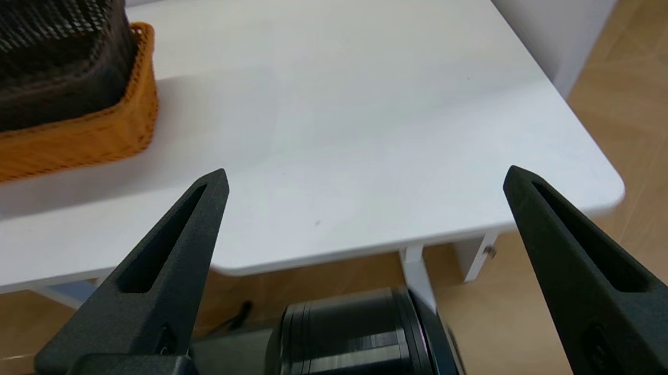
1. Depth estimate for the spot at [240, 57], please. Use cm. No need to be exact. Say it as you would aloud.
Fifty-six centimetres.
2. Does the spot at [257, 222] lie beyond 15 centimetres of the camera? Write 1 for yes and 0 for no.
1
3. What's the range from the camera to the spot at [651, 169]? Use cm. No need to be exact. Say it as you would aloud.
One hundred six centimetres.
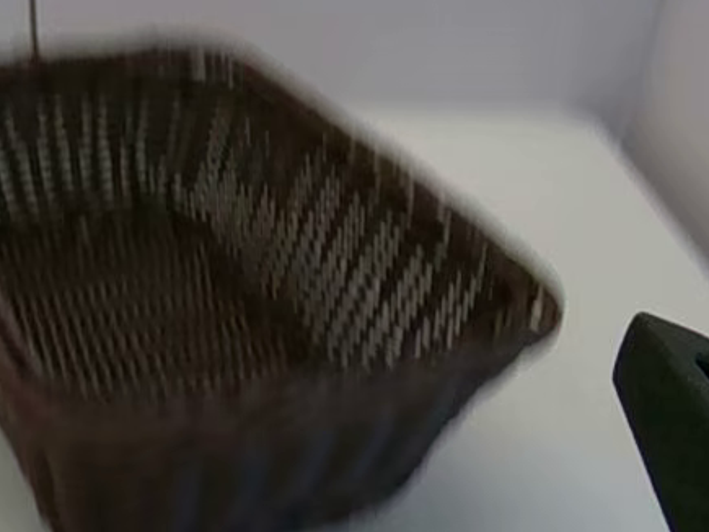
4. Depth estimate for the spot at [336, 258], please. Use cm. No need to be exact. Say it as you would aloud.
Forty-six centimetres.
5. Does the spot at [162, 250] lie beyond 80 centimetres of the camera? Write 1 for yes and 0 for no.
0
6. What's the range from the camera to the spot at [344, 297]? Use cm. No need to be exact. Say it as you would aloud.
Forty-five centimetres.
